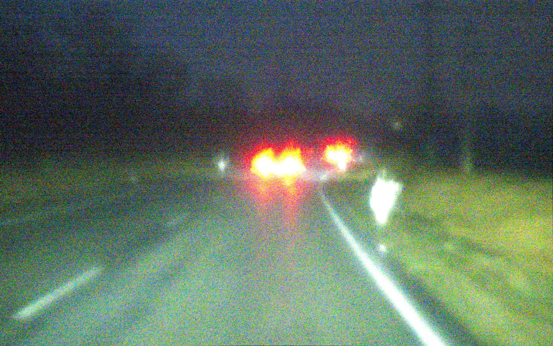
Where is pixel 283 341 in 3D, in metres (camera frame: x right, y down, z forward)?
(0.07, 1.41, 8.15)

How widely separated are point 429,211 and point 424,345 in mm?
19508

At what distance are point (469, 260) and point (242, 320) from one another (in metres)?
6.56

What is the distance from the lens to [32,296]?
10.5 meters

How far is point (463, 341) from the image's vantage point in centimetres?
826

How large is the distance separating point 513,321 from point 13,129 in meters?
32.5

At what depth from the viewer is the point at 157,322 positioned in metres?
8.99

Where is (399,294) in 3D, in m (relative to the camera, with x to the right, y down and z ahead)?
(1.42, 1.41, 11.22)

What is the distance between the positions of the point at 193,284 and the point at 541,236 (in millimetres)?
7615

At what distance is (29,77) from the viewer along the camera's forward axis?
42471 mm

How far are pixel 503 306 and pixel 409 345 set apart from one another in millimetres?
2013

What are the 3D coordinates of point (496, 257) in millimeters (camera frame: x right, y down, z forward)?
(3330, 1310, 14775)

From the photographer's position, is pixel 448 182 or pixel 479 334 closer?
pixel 479 334

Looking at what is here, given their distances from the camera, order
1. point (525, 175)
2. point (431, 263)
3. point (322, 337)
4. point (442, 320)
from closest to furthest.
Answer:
point (322, 337) < point (442, 320) < point (431, 263) < point (525, 175)

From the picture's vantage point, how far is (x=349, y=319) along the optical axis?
30.8ft

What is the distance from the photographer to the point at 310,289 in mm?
11327

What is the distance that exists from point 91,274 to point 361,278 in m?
3.42

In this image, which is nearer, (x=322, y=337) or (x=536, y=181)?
(x=322, y=337)

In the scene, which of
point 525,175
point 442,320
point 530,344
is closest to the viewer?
point 530,344

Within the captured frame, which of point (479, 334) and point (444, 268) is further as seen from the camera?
point (444, 268)

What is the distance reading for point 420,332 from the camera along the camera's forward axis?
883 cm

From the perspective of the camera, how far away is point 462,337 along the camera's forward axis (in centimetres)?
848

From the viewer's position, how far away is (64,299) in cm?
1033
